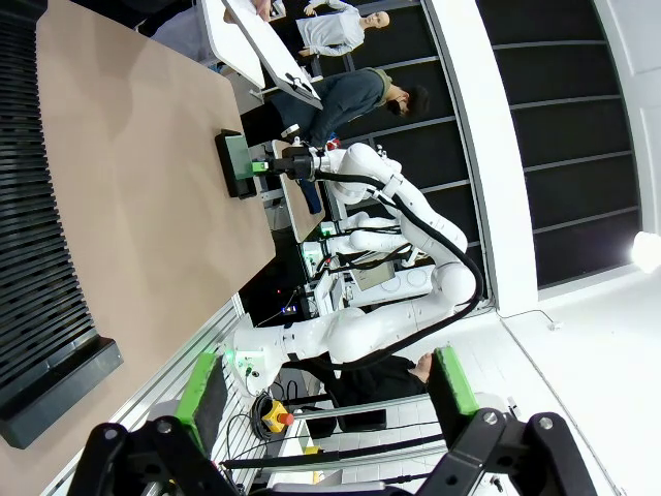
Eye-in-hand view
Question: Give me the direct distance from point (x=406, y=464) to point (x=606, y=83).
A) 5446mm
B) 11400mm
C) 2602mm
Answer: A

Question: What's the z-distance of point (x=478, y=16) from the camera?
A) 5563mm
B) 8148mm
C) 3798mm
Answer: C

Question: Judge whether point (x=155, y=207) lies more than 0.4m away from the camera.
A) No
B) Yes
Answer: B

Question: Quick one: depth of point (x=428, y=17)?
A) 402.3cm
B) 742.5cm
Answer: A

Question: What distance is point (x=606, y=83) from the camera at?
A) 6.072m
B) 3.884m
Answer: B

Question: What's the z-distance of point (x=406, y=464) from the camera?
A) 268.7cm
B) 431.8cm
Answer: A

